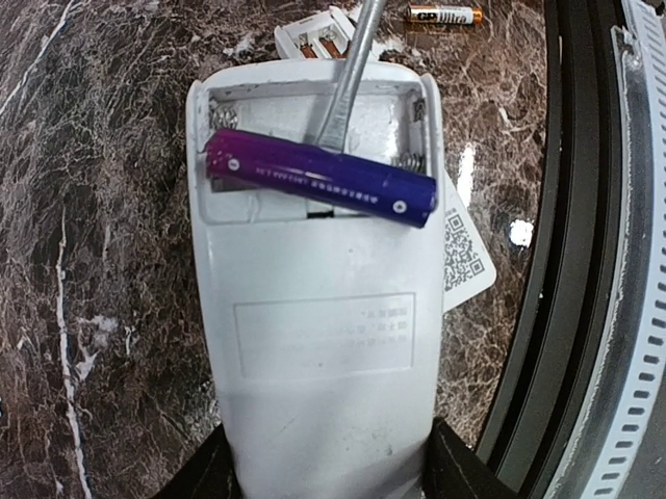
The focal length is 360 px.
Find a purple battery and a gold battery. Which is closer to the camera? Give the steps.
Purple battery: at (370, 187), depth ≈ 7.1 cm
Gold battery: at (427, 15), depth ≈ 15.8 cm
Comparison: 7.1 < 15.8
Answer: purple battery
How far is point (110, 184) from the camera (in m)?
0.161
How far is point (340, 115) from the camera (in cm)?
7.7
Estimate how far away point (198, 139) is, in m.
0.077
